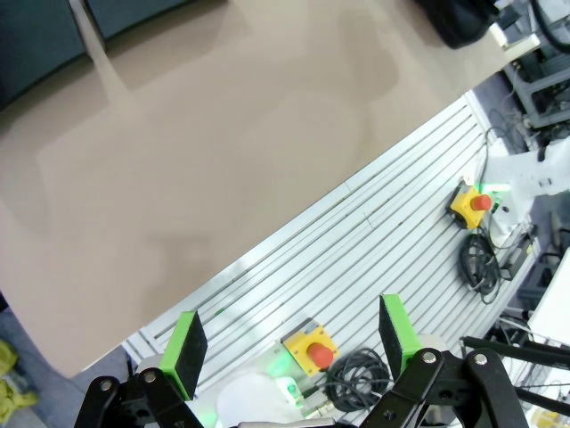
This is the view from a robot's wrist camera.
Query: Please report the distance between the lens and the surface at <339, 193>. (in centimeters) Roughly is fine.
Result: 64 centimeters.
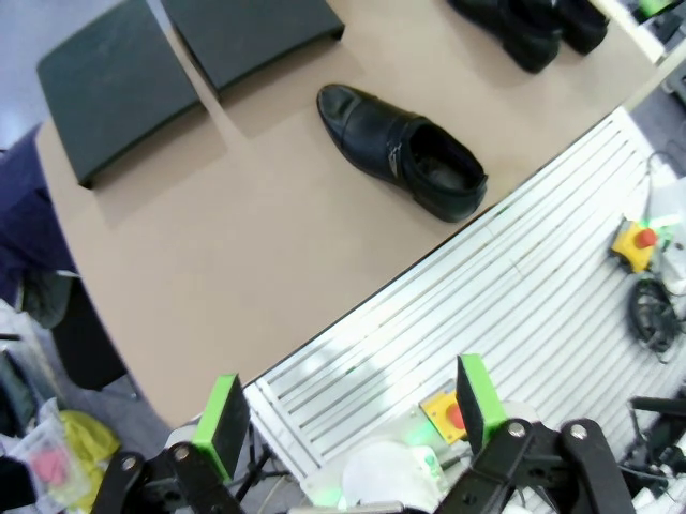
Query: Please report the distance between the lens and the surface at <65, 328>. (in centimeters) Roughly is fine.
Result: 97 centimeters.
